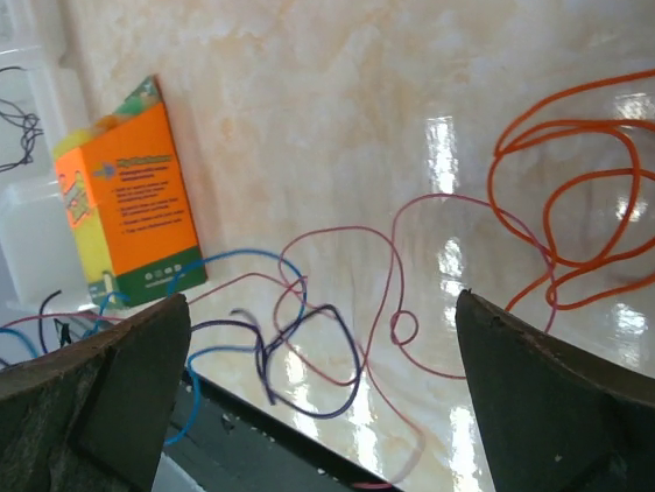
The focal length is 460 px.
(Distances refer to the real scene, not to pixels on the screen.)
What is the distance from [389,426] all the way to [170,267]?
0.624ft

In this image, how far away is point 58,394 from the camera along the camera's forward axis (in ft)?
0.251

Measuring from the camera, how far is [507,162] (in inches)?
6.53

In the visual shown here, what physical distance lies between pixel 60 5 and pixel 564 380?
0.514 metres

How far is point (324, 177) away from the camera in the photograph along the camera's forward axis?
23.7cm

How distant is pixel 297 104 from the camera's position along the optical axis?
0.780 feet

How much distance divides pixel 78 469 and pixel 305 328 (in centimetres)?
20.1

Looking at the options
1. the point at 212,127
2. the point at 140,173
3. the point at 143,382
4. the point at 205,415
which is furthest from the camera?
the point at 205,415

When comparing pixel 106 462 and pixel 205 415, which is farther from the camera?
pixel 205 415

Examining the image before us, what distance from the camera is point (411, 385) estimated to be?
22.9cm

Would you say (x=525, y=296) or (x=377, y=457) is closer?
(x=525, y=296)

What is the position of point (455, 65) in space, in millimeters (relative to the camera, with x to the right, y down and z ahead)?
(48, -68, 171)

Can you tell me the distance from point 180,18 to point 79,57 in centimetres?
20.0

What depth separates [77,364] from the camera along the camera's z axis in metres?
0.087

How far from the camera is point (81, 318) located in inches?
25.83

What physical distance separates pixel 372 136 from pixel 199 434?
358mm

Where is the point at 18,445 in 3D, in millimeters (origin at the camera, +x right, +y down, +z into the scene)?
(-45, 29, 67)

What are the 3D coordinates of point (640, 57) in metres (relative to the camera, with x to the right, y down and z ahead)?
(0.092, -0.055, 0.130)

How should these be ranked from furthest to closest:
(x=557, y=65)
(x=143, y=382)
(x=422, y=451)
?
(x=422, y=451)
(x=557, y=65)
(x=143, y=382)

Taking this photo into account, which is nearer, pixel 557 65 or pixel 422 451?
pixel 557 65

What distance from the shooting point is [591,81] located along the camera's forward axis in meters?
0.140

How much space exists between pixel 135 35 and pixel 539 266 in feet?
1.088

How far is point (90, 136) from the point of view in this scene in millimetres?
303
